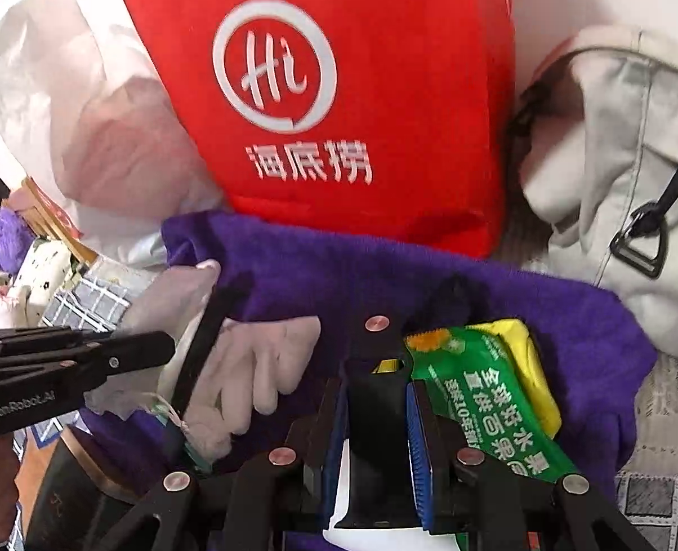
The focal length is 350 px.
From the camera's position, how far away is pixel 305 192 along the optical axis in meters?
0.236

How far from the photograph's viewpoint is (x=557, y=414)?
0.131 meters

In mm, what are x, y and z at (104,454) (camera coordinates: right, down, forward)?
(-159, 111, 167)

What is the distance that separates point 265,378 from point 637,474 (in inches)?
8.76

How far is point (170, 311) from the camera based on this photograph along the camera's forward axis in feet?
0.584

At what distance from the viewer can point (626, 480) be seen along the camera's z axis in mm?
113

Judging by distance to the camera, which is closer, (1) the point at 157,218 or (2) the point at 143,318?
(2) the point at 143,318

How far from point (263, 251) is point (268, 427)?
138mm

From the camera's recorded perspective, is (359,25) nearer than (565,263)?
Yes

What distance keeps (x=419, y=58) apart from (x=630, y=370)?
0.587 feet

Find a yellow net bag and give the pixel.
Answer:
(529,363)

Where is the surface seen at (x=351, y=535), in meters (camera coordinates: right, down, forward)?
(0.002, 0.112, 0.120)

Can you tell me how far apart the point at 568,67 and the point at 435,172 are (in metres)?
0.100

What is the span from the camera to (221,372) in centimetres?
19.8

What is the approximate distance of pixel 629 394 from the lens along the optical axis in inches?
4.45

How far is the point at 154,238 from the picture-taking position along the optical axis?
0.301 metres

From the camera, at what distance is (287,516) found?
0.060m

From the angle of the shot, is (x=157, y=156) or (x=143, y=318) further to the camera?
(x=157, y=156)
